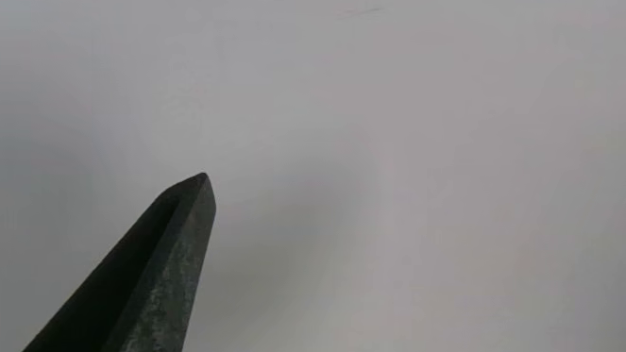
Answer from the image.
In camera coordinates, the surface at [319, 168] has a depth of 279 millimeters.
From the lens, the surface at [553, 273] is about 256 millimeters away.
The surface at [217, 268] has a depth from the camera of 273 millimeters.
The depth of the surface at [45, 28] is 309 millimeters.
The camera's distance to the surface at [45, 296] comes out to 278 millimeters.
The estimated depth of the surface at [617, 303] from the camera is 250 millimeters.
